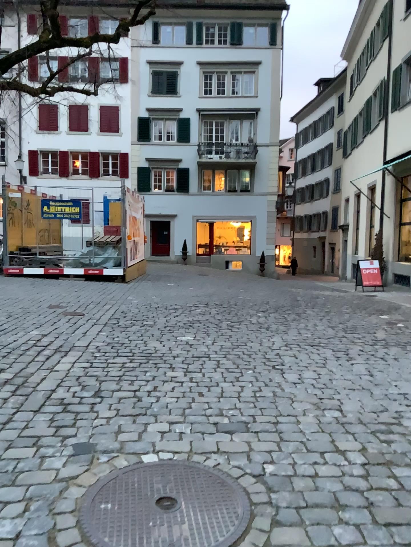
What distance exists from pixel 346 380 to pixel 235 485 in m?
2.05

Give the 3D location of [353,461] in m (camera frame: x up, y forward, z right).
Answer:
(-1.07, 2.49, 0.81)

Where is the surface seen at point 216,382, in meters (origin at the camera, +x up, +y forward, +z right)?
(-0.97, 3.81, 0.10)

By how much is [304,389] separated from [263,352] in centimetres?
114

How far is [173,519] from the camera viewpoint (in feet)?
6.37

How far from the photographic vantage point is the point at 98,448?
2.55 m

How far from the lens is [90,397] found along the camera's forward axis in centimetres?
336

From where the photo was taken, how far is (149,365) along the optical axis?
4.24 metres

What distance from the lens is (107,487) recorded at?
2168mm

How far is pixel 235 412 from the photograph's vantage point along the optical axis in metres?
3.14

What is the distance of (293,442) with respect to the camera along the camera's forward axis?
270 cm

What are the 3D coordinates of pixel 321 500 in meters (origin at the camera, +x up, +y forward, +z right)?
(-1.08, 2.11, 0.54)

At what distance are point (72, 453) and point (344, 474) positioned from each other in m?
1.46

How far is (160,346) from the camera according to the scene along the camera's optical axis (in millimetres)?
4945

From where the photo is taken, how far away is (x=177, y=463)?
240cm

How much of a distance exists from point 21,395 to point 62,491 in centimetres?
142
